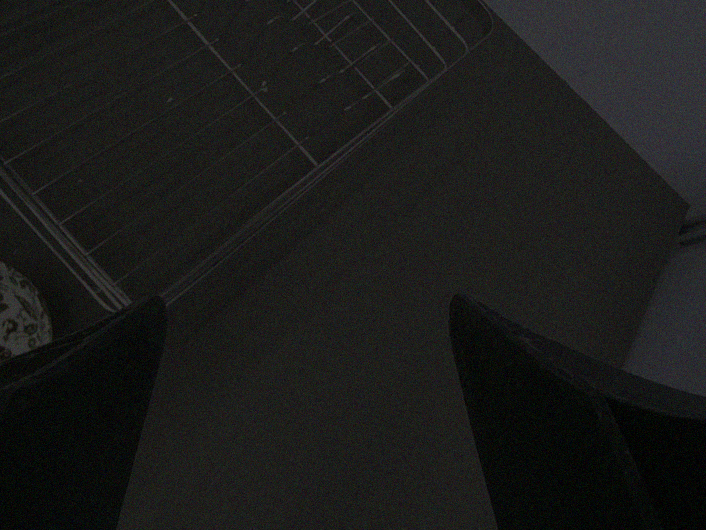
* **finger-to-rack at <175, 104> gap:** 33.1 centimeters
